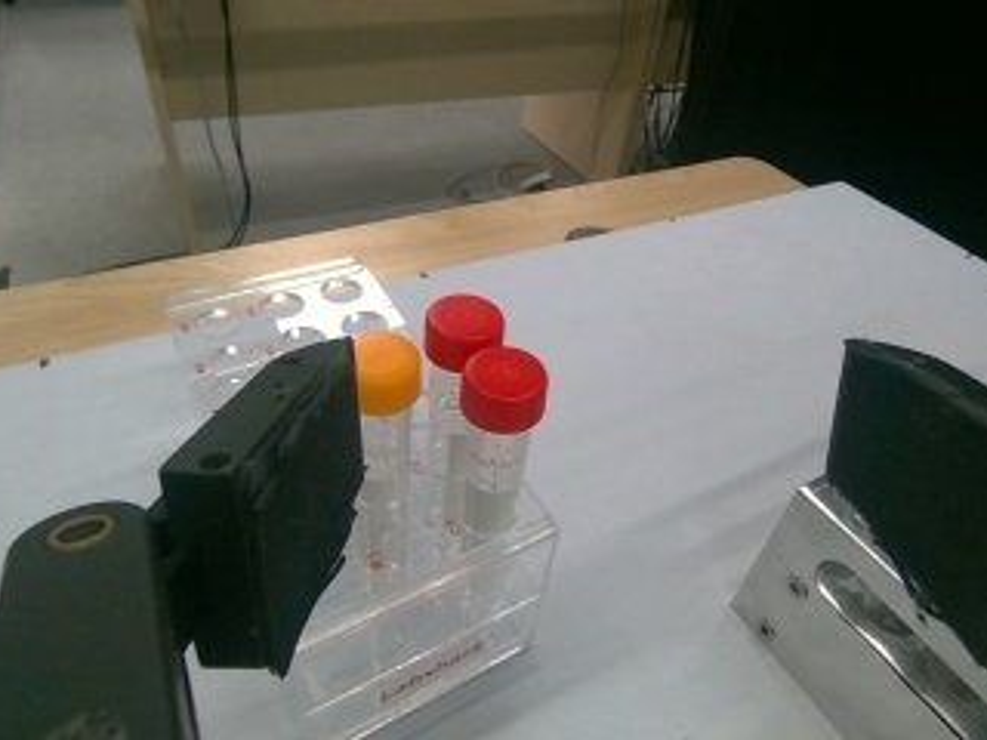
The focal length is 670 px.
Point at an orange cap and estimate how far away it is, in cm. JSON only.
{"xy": [390, 362], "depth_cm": 16.5}
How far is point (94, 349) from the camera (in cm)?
33.0
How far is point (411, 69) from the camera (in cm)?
148.8
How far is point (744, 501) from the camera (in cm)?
30.2
